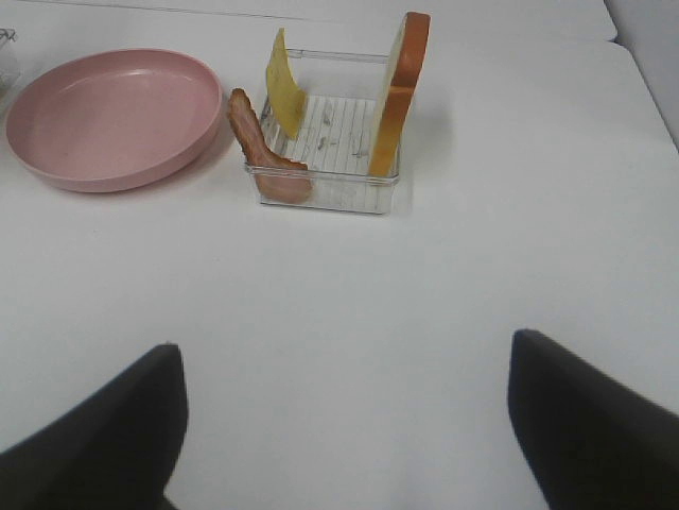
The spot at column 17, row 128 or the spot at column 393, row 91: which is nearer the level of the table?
the spot at column 17, row 128
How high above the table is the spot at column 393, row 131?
67 mm
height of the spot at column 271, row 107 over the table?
40 mm
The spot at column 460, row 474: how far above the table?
0 mm
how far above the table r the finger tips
241 mm
